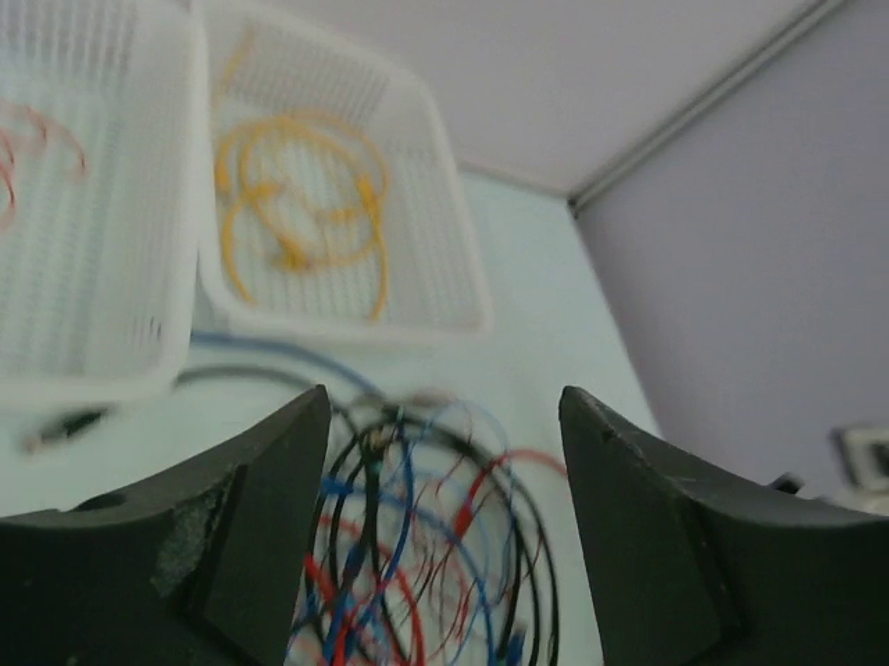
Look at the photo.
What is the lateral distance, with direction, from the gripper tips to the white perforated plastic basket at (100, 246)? left: 9.9 in
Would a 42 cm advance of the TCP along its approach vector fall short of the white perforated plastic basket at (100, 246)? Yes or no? no
